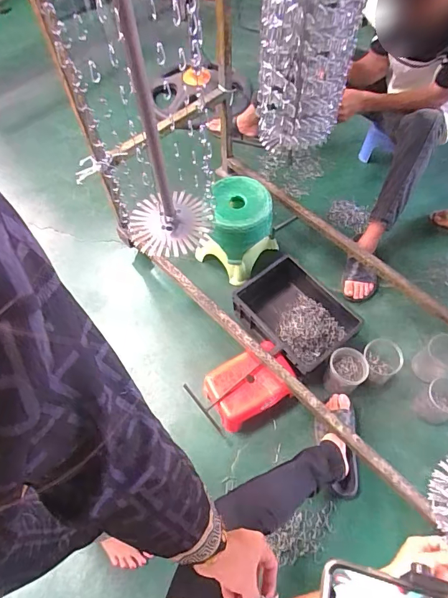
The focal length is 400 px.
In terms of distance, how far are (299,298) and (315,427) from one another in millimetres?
434

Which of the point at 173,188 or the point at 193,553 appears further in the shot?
the point at 173,188

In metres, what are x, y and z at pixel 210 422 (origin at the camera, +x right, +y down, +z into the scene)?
(-0.039, 0.367, 1.175)

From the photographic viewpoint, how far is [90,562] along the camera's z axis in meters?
1.019

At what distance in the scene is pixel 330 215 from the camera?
1663 millimetres

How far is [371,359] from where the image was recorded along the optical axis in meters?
1.209

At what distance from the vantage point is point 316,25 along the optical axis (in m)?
0.956

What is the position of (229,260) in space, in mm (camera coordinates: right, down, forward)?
(19, -127, 1363)

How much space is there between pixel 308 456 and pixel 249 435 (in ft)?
0.778

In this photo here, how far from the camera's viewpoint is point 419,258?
1.541 metres

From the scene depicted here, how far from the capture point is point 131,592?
3.244 feet

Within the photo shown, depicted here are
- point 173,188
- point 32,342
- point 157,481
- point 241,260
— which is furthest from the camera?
point 241,260

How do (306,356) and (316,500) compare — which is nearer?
(316,500)

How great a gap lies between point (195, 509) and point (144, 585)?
0.827 meters

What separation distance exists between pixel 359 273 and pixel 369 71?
0.798m

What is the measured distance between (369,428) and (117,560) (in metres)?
0.790

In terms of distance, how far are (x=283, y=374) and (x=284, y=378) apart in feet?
0.043

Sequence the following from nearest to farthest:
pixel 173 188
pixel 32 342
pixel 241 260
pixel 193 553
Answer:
pixel 32 342 → pixel 193 553 → pixel 173 188 → pixel 241 260

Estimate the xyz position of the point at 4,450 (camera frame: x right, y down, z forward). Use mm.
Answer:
(-102, 71, 183)

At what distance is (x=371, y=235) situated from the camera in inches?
55.24

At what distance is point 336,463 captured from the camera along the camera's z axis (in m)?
1.016

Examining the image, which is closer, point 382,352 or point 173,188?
point 173,188

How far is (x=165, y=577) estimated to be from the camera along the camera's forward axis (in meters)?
0.988
